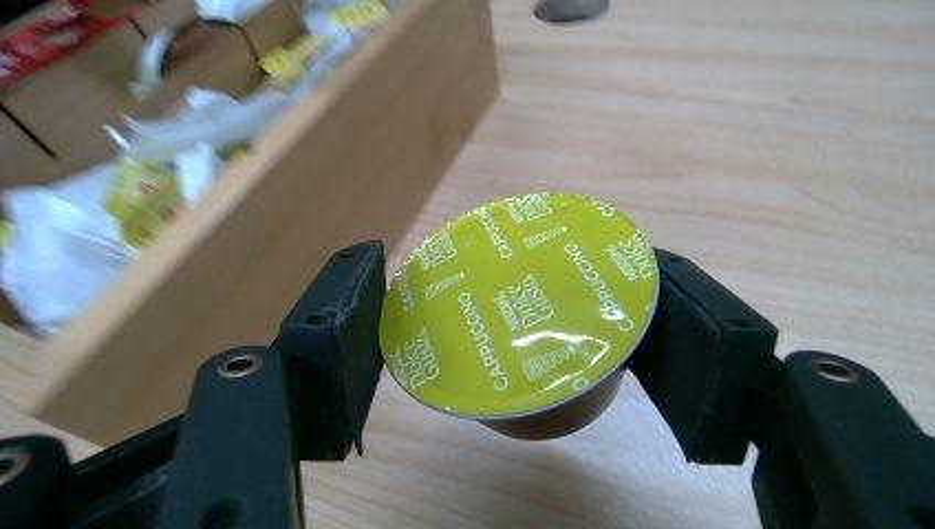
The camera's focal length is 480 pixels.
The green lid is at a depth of 0.077 m.
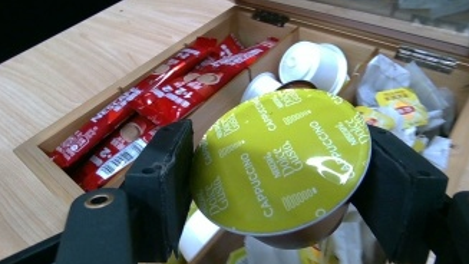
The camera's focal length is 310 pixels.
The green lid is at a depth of 0.074 m.
